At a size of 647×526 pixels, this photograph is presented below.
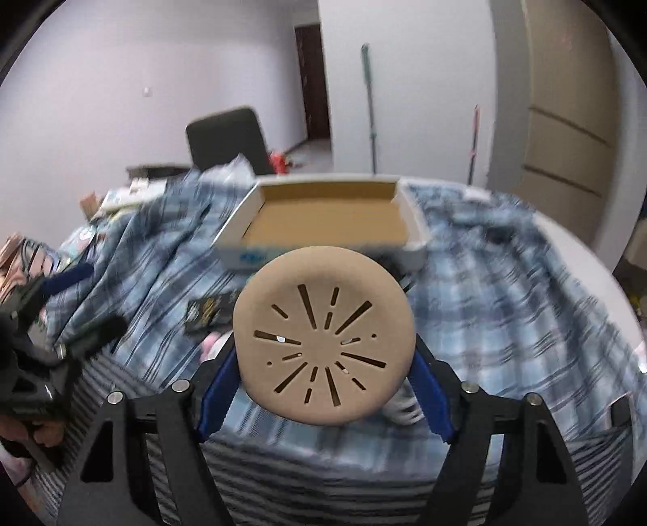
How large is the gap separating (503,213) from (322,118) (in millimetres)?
4097

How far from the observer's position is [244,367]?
0.091 meters

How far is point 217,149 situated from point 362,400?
3.905 ft

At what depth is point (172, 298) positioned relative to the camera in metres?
0.267

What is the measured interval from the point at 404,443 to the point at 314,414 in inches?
4.07

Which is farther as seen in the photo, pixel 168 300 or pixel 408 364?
pixel 168 300

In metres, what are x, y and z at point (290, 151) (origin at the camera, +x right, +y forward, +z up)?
(-0.486, 3.404, 1.770)

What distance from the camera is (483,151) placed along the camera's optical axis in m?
1.068

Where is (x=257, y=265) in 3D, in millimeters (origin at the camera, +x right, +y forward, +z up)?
(-74, 279, 5)

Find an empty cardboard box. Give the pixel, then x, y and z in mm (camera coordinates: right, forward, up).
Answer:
(251,215), at (-114, 378, 88)

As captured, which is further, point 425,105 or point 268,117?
point 268,117

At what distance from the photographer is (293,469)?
128 millimetres

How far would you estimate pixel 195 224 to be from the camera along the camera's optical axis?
0.379m

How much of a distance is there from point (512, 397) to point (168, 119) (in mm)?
2259

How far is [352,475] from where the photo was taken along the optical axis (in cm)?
12.5

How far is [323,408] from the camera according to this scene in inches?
3.45

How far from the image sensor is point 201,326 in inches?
8.31

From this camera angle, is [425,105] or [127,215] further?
[425,105]

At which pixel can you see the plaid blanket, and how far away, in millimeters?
[485, 304], 221 millimeters
